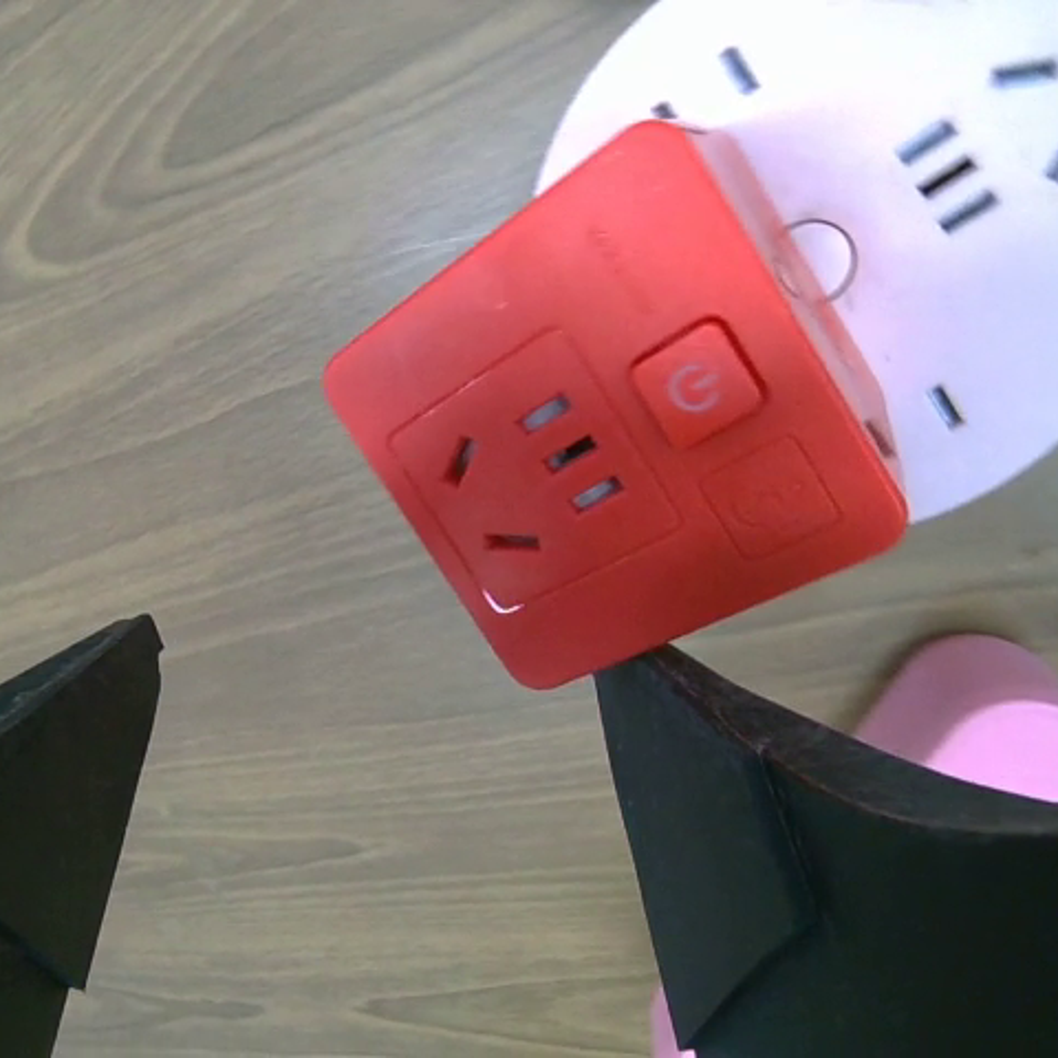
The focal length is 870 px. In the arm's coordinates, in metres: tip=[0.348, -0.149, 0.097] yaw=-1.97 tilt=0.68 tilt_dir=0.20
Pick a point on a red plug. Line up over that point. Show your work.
Red plug: pixel (627, 435)
Going straight down, the gripper lands at: (516, 507)
Error right in the image ≈ 0.044 m
Error up in the image ≈ 0.043 m
Image right, in the arm's axes = (cos(yaw), sin(yaw)) = (cos(-1.97), sin(-1.97)) = (-0.389, -0.921)
Image up, in the arm's axes = (-sin(yaw), cos(yaw)) = (0.921, -0.389)
Move = error right * image right + error up * image up = 0.044 * (-0.389, -0.921) + 0.043 * (0.921, -0.389) = (0.022, -0.057) m
New position = tip + move = (0.348, -0.149) + (0.022, -0.057) = (0.370, -0.206) m
Length of the move = sqrt(0.022^2 + (-0.057)^2) = 0.061 m
Lined up already (within 0.02 m)? 0.061 >= 0.02, so no
